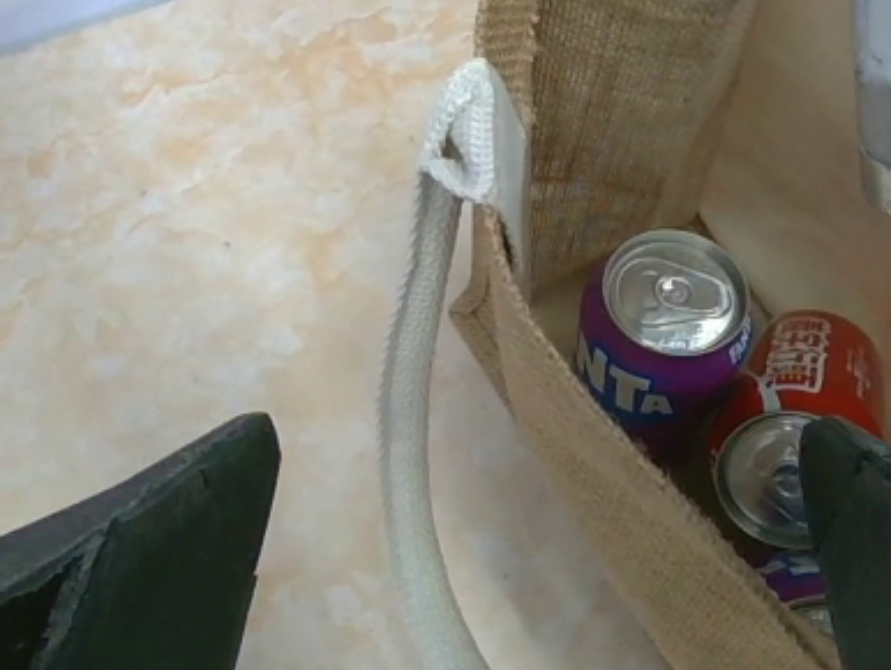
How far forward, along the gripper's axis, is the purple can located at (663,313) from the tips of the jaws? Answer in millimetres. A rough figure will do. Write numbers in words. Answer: one hundred thirty-two millimetres
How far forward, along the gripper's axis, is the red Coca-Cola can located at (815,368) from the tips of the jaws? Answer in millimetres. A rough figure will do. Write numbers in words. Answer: one hundred twenty millimetres
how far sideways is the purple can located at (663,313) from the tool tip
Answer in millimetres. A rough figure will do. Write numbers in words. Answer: right: forty-four millimetres
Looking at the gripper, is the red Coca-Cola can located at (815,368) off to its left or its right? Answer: right
